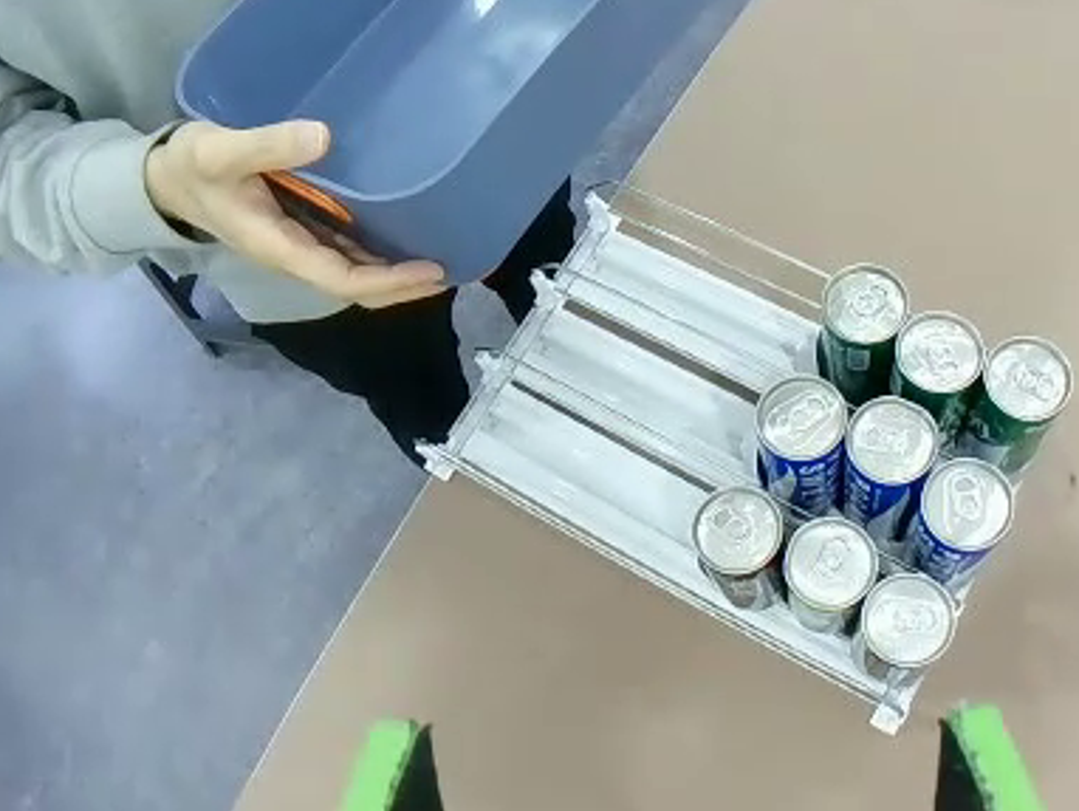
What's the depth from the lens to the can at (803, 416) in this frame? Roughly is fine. 0.57 metres
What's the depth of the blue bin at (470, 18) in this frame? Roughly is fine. 0.58 metres
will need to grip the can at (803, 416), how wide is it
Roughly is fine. 0.05 metres
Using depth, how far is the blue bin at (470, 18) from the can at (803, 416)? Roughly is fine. 0.32 metres
